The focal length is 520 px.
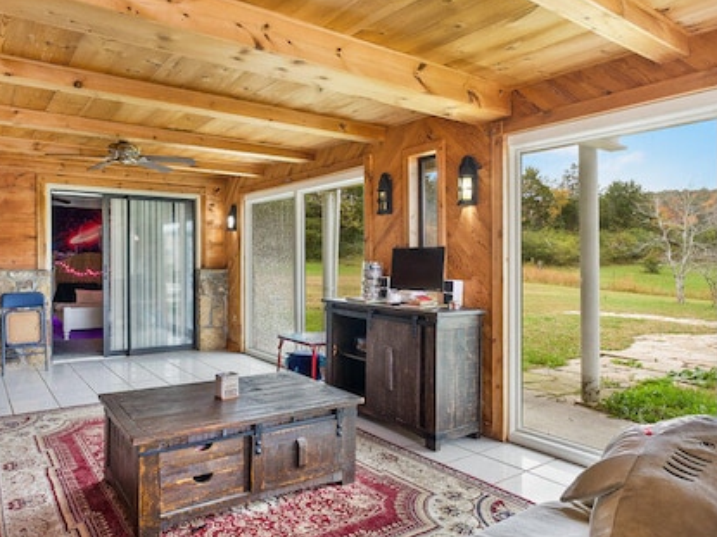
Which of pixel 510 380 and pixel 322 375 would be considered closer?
pixel 510 380

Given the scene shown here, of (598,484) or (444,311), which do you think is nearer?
(598,484)

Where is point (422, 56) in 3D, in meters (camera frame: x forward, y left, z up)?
(3.25, -0.38, 1.30)

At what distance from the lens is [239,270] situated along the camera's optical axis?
734 centimetres

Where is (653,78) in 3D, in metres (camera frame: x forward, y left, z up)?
(3.19, -1.68, 1.10)

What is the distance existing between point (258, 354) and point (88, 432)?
330cm

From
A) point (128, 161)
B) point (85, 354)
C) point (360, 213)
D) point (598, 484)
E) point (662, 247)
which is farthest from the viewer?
point (85, 354)

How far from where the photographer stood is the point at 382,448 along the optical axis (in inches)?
146

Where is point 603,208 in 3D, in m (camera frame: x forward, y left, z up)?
(3.70, -1.63, 0.41)

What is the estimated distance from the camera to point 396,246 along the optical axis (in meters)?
4.77

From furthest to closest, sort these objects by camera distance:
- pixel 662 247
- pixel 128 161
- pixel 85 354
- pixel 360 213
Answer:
pixel 85 354 → pixel 360 213 → pixel 128 161 → pixel 662 247

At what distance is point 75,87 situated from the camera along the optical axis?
3239mm

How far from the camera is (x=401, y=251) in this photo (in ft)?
14.5

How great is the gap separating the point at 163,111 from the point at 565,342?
12.0 feet

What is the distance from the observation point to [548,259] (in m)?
3.94

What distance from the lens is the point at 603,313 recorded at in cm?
379

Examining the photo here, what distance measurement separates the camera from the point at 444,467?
339cm

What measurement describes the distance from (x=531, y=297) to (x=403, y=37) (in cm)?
210

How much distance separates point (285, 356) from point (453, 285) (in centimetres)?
280

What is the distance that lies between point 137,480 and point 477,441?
250cm

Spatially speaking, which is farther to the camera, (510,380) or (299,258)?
(299,258)

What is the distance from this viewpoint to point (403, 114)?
446 centimetres

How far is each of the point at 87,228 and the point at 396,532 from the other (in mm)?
7598
